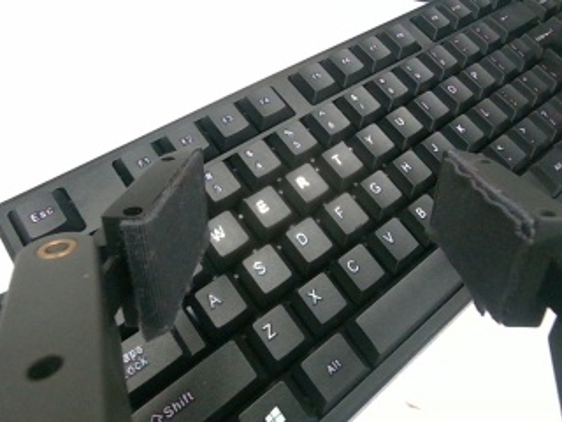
(1) Can you tell whether the letter keys is broader than 0.03 metres?
Solution: Nope.
(2) Give me the range from the camera to the letter keys. Use meters. Round it. Digits only.
Solution: 0.15
